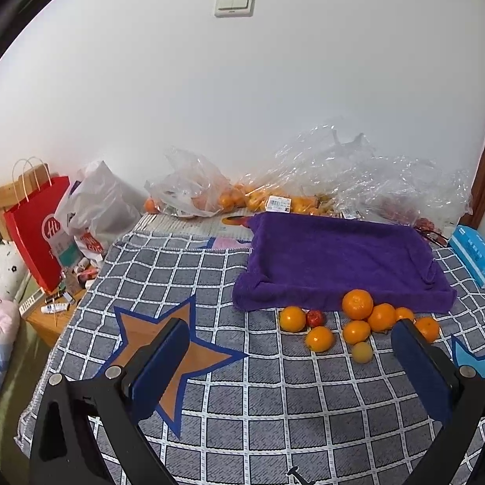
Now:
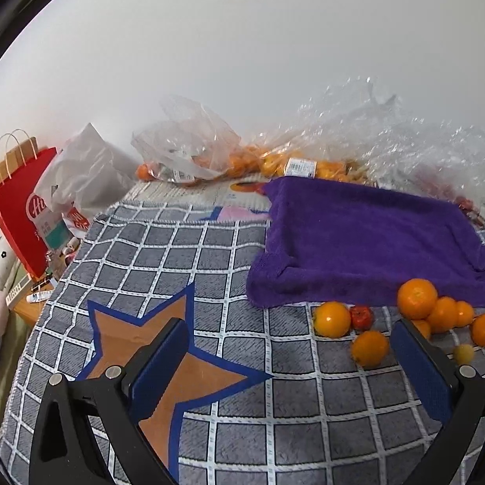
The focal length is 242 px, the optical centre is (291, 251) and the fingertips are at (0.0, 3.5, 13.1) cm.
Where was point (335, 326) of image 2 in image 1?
[294, 324]
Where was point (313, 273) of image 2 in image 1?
[281, 287]
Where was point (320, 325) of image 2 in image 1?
[283, 322]
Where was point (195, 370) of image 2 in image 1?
[195, 352]
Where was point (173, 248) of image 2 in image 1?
[179, 270]
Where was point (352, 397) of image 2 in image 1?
[305, 373]
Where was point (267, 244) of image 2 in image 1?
[248, 266]
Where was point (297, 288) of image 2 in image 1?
[269, 298]
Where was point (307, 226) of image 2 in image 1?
[281, 252]
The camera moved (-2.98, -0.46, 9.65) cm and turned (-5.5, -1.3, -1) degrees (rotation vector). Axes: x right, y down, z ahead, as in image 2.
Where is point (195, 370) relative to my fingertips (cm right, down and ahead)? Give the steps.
In image 1: (195, 352)
Lens distortion: noticeable, but triangulation still works here
With the camera's turn undone = (195, 352) rotated by (5.5, 1.3, 1) degrees = (203, 323)
Disparity in y = 323 − 370 = -47 px
Pixels from centre = 323 − 251 = 72 px
Depth = (focal length × move down − pixels from centre × move ahead) / disparity = (242 × (-0.46) − 72 × 9.65) / (-47) = (-111.32 − 694.8) / (-47) = -806.12 / (-47) = 17.2 cm
Right of the camera ≈ -7.9 cm
Down from the camera ≈ 10.0 cm
Offset = (right, down, depth) − fingertips = (-7.9, 10.0, 17.2) − (0.0, 3.5, 13.1) = (-7.9, 6.5, 4.1) cm
Would closing now pinch that exact spot? no
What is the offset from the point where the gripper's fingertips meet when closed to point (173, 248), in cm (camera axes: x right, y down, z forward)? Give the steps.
In image 1: (179, 270)
Lens distortion: too large to triangulate
Estimated depth ≈ 27.2 cm
Right of the camera ≈ -14.4 cm
Down from the camera ≈ -0.3 cm
Offset = (right, down, depth) − fingertips = (-14.4, -0.3, 27.2) − (0.0, 3.5, 13.1) = (-14.4, -3.8, 14.1) cm
Would closing now pinch that exact spot? no
